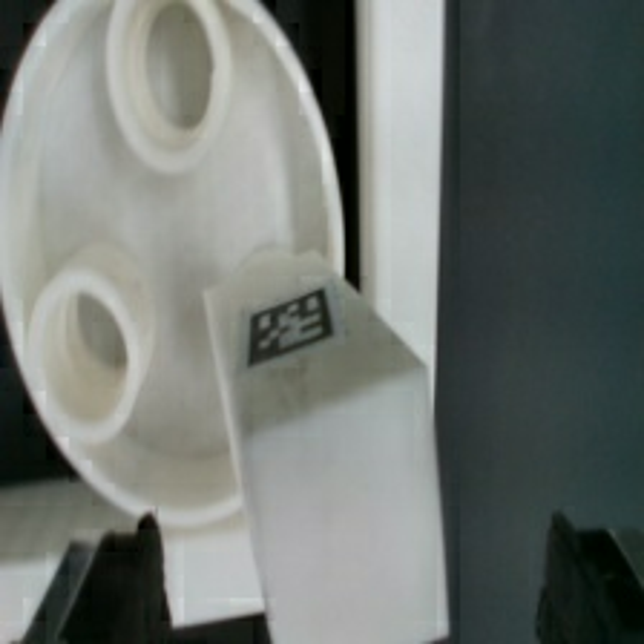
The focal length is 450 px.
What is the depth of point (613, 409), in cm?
19.3
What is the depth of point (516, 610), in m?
0.210
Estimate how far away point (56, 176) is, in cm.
13.5
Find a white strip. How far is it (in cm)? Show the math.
Pixel: (403, 173)
Endpoints: (360, 191), (438, 191)
Apparent size = 438 - 360 = 78 px
Actual size ≈ 2.3 cm
Distance from the camera = focal length · actual size / apparent size = 450 · 2.3 / 78 = 13.3 cm
